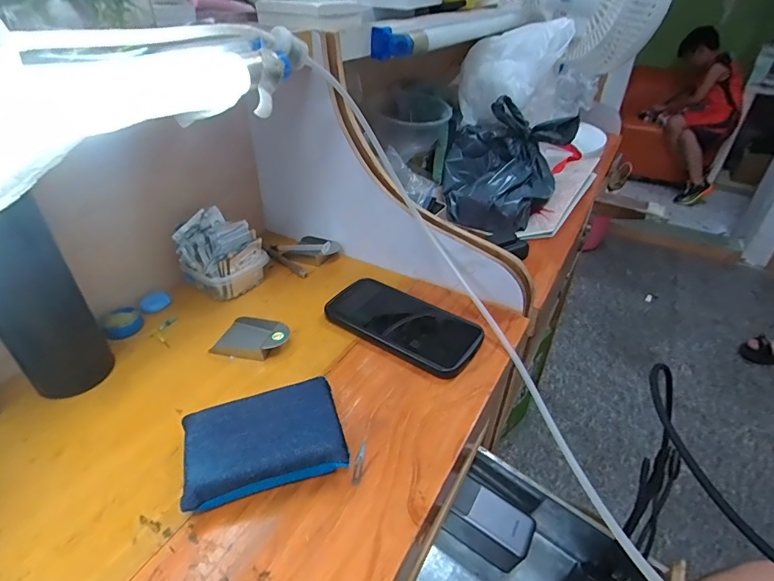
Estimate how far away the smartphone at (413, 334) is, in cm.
45.4
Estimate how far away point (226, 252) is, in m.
0.464
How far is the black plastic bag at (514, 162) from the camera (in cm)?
65.8
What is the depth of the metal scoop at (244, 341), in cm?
43.6
